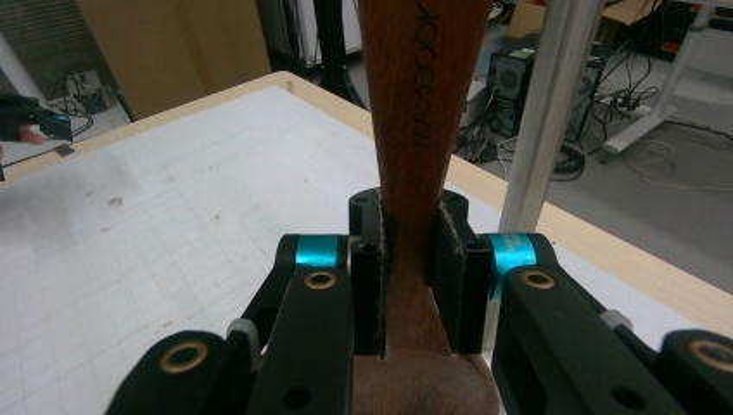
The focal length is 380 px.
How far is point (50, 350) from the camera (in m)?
0.33
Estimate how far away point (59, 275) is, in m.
0.40
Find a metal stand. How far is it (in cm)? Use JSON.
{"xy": [564, 23], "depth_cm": 14.3}
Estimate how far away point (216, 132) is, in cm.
61.8
